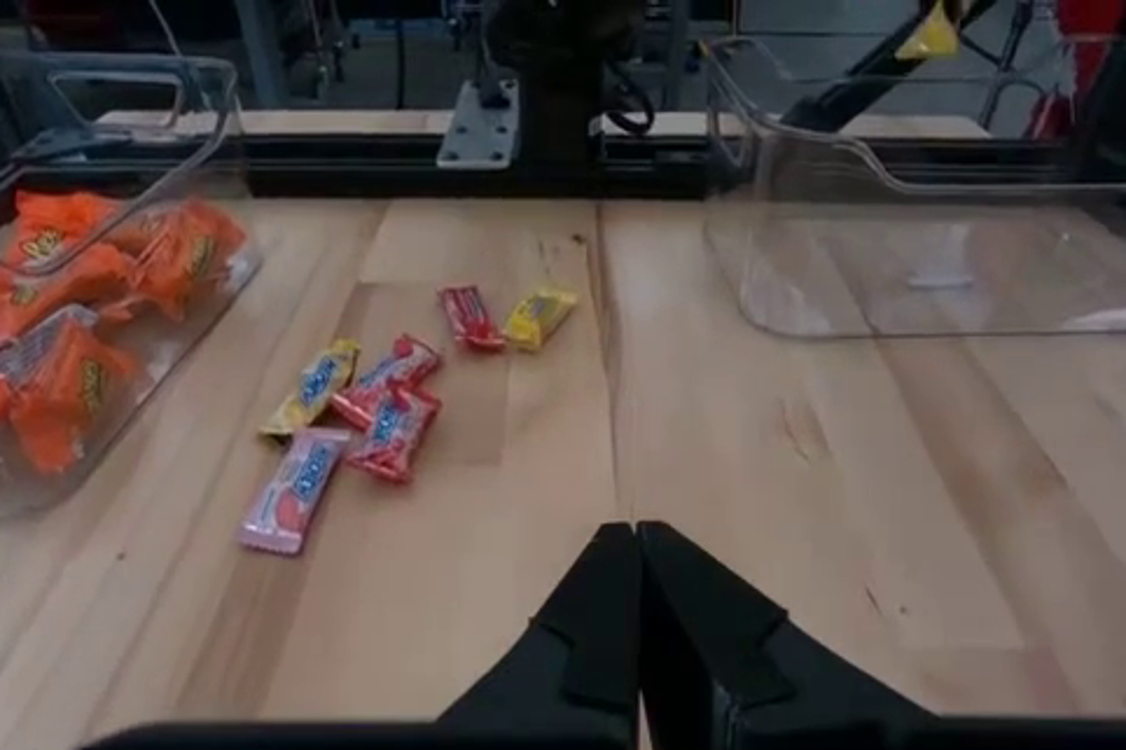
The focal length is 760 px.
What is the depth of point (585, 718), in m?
0.057
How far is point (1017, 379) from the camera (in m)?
0.359
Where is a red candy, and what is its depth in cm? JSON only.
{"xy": [405, 412], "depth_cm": 32.0}
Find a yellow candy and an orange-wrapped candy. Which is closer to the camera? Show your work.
Yellow candy: pixel (540, 311), depth: about 38.7 cm
Orange-wrapped candy: pixel (85, 370), depth: about 31.2 cm
Comparison: 31.2 < 38.7
Closer: orange-wrapped candy
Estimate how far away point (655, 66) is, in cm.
290.5
